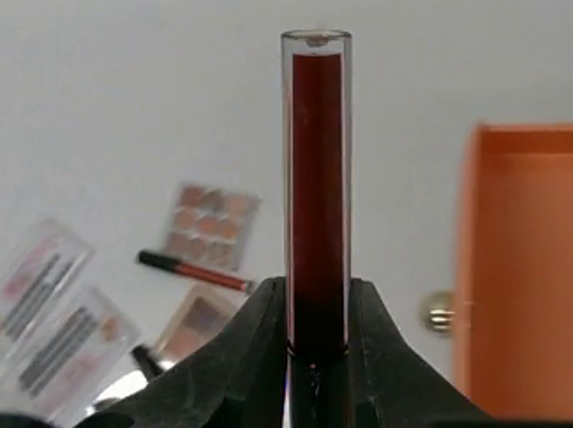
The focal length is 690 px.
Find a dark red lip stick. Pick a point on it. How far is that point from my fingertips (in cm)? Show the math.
Where the fingertips would meet: at (318, 297), depth ≈ 14.9 cm
Dark red lip stick: at (316, 55), depth ≈ 12.5 cm
Ahead = object depth - fingertip depth = 12.5 - 14.9 = -2.4 cm
Right of the fingertips ≈ 0.1 cm
Down from the fingertips ≈ -4.7 cm
Total distance = √(ahead² + right² + down²) = √((-2.4)² + 0.1² + (-4.7)²) = 5.3 cm
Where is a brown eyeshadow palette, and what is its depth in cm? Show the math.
Pixel: (210, 222)
Edges: (201, 264), (219, 189)
Size in the image = √((219 - 201)² + (264 - 189)²) = 77 px
Real size ≈ 6.6 cm
Distance from the camera = focal length × real size / size in the image = 690 × 6.6 / 77 = 59.1 cm
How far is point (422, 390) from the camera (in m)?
0.087
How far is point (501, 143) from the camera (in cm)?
34.4
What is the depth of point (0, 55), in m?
0.708
